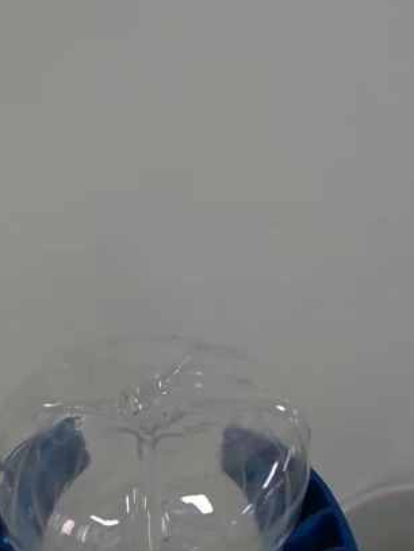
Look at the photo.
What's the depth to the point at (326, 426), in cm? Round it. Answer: 36 cm, roughly.
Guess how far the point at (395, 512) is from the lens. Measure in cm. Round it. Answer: I'd estimate 40 cm.
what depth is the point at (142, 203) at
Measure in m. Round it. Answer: Its depth is about 0.25 m.
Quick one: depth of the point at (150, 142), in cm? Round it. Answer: 25 cm.
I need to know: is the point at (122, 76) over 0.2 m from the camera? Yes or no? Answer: Yes
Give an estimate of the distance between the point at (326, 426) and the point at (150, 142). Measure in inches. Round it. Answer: Around 9 in, point to point.
